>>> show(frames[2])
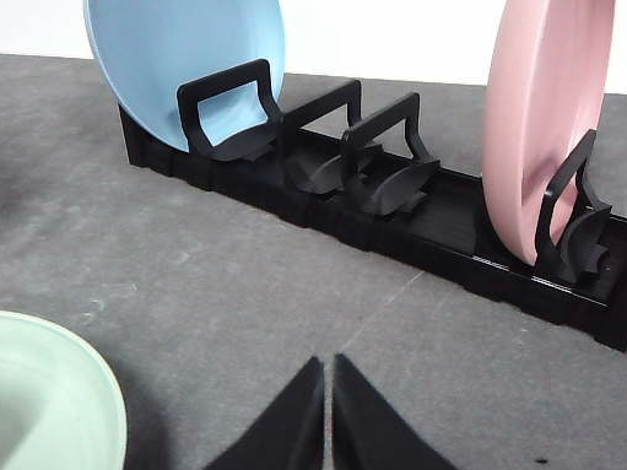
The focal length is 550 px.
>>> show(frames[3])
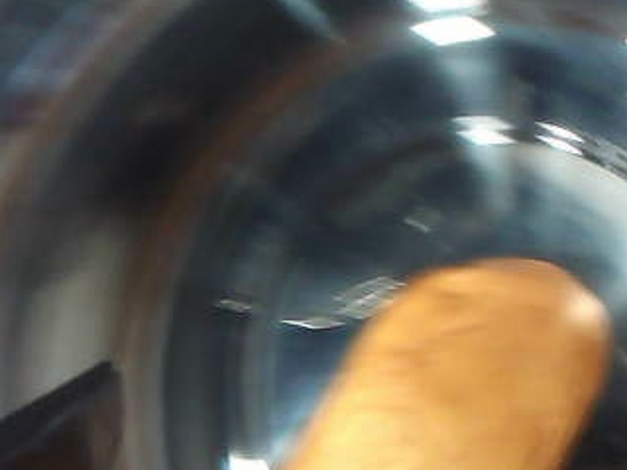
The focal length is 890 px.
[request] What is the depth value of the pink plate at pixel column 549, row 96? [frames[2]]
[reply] It's roughly 36.3 centimeters from the lens.
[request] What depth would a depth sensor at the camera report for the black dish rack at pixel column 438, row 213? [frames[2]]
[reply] Close to 41.5 centimeters.
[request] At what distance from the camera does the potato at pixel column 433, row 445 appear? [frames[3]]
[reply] Approximately 17.0 centimeters.
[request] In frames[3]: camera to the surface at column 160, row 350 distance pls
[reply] Somewhere near 25.1 centimeters.
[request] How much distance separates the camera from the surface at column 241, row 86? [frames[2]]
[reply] It's roughly 49.7 centimeters from the lens.
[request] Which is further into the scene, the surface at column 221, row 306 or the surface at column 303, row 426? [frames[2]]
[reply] The surface at column 221, row 306 is the more distant one.
